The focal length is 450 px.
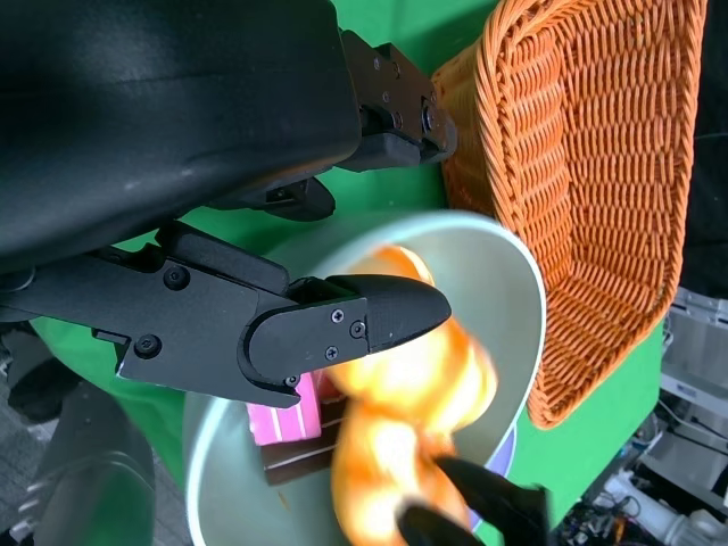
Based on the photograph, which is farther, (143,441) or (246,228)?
(143,441)

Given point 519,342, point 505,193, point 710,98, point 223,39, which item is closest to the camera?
point 223,39

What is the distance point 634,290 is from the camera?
37.6cm

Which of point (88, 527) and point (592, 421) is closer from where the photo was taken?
point (88, 527)

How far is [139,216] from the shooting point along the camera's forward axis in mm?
60

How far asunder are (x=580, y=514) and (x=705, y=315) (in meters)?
1.936

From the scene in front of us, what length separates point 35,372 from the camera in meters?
0.499

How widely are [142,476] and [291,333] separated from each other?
1.368 ft

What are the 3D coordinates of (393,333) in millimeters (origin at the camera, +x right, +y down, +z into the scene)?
(6, 16, 119)

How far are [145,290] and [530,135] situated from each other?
31.6 cm

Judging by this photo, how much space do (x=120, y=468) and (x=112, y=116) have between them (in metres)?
0.439

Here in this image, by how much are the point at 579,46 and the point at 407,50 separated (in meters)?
0.140

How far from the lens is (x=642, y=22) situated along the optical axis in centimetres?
29.0

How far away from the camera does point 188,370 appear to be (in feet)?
0.287

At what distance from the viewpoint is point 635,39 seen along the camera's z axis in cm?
29.7

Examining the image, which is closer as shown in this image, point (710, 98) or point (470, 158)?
point (470, 158)

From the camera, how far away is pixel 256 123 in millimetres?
67

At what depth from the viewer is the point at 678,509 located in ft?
8.158

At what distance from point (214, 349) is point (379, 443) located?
14.3cm

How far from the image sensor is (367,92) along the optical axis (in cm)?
11.2

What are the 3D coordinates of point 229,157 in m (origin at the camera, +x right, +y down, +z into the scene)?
(-0.021, -0.017, 0.065)

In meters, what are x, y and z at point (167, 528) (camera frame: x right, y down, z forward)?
(-0.425, 0.531, 0.917)

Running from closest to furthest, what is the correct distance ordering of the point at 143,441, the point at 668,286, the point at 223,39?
the point at 223,39 → the point at 668,286 → the point at 143,441
